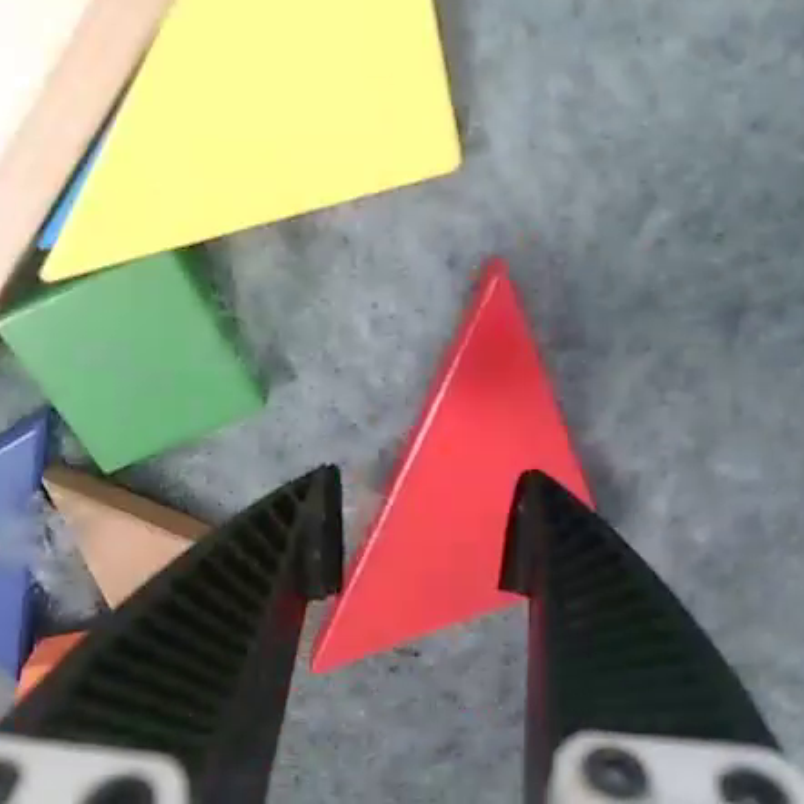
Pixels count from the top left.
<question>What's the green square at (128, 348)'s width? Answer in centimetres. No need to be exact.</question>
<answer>The span of the green square at (128, 348) from edge to edge is 4 cm.</answer>
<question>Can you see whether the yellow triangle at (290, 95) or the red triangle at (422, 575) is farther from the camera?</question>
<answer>As for the yellow triangle at (290, 95) and the red triangle at (422, 575), the farther away is the red triangle.</answer>
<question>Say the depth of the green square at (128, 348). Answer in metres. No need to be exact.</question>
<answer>Looking through the camera, the green square at (128, 348) is about 0.15 m away.</answer>
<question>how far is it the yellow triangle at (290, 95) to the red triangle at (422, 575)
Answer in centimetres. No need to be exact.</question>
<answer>The direct distance between the yellow triangle at (290, 95) and the red triangle at (422, 575) works out to 10 cm.</answer>
